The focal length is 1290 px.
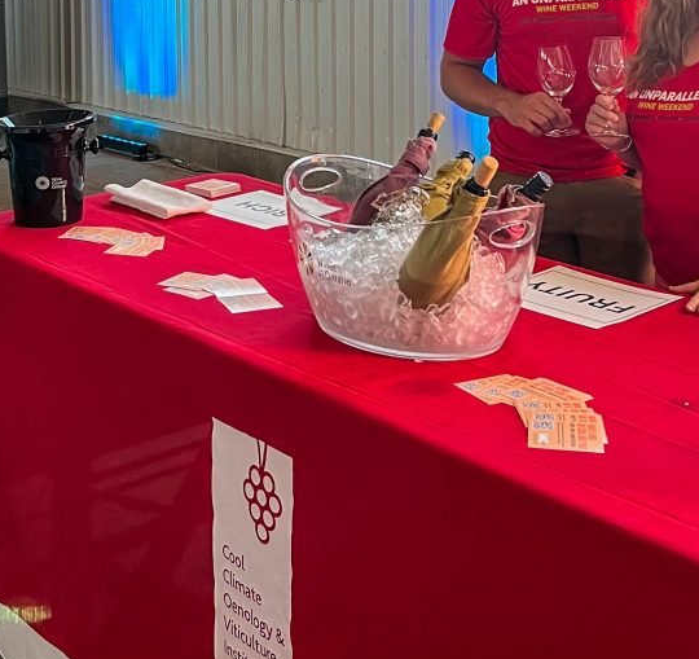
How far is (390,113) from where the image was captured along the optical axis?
6.82 meters

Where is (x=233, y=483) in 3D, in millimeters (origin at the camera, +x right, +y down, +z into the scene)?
(-180, 237, 2022)

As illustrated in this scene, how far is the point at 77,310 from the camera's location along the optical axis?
234cm

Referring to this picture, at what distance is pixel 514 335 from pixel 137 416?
653mm

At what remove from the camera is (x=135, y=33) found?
8814mm

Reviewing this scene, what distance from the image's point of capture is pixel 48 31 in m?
9.76

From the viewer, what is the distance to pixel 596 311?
88.3 inches

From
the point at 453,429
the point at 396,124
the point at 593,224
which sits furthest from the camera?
the point at 396,124

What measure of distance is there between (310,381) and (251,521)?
286mm

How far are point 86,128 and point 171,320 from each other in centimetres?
74

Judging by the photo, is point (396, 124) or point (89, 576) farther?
point (396, 124)

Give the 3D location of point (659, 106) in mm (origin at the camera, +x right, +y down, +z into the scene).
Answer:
(630, -454, 2655)

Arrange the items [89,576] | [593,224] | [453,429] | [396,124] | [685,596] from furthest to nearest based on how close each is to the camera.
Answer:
[396,124]
[593,224]
[89,576]
[453,429]
[685,596]

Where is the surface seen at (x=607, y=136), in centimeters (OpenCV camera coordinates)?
(54, -40, 271)

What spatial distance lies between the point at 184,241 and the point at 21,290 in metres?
0.37

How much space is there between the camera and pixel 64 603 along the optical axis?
2566 millimetres

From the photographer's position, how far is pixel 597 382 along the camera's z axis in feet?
6.23

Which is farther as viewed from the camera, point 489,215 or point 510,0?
point 510,0

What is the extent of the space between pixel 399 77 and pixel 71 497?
15.1ft

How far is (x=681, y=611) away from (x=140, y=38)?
7918 millimetres

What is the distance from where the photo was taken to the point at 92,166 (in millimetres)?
8566

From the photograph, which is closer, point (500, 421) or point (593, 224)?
point (500, 421)

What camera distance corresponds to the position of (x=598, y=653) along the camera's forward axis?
4.92 feet
